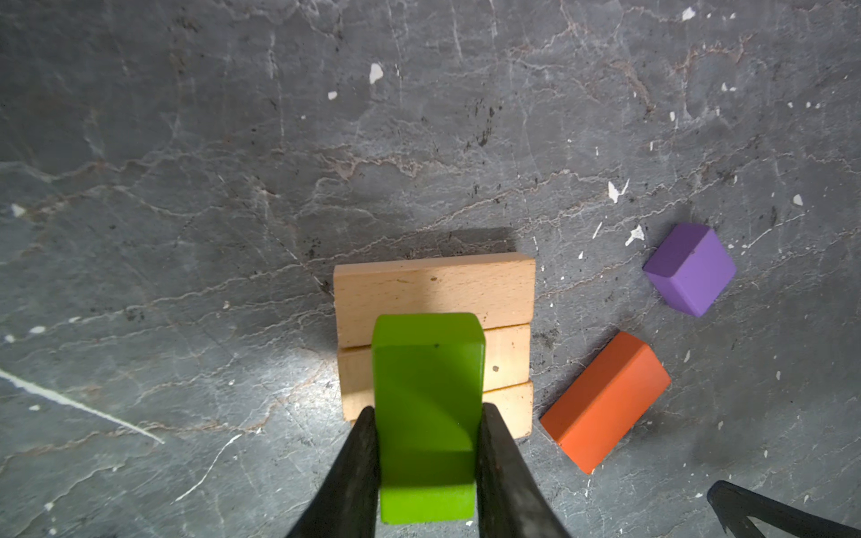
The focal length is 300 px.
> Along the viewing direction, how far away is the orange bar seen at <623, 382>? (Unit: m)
0.140 m
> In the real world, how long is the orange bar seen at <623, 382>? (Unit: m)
0.060 m
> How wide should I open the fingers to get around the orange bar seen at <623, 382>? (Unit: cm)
3.4 cm
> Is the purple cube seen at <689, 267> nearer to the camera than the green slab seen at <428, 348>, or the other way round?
the green slab
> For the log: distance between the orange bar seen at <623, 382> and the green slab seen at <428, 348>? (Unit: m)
0.115 m
